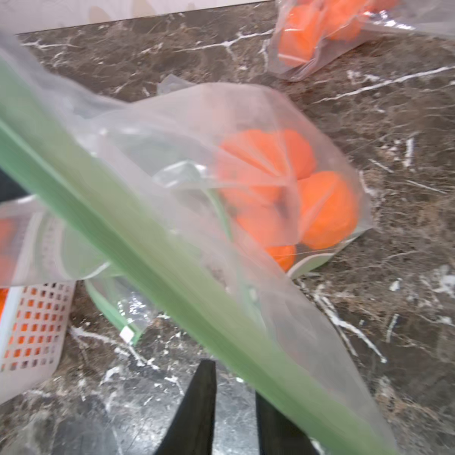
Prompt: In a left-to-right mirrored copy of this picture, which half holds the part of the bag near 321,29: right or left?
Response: Left

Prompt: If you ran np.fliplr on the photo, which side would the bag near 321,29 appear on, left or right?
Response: Left

